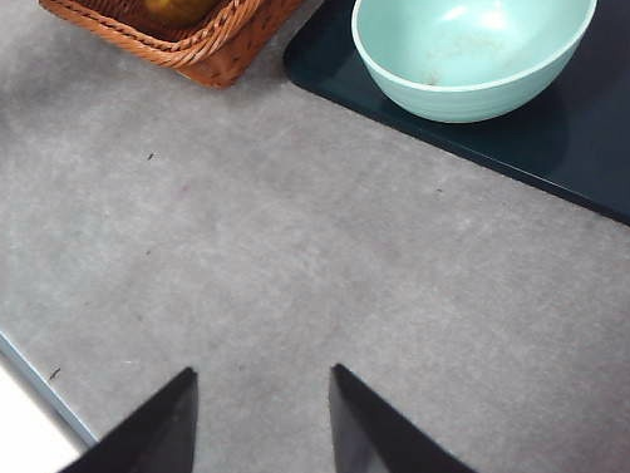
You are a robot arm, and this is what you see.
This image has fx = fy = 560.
Query: Which horizontal direction in the frame leads the teal bowl seen at (464, 31) to the brownish oval fruit seen at (177, 0)?
Result: left
Query: In this image, which way should the gripper move vertically to get closer to the brownish oval fruit seen at (177, 0)? Answer up or down.
Result: up
Query: Does a forward translation of 60 cm carry the gripper's fingertips past the point level with the brownish oval fruit seen at (177, 0)? Return a boolean.
Result: true
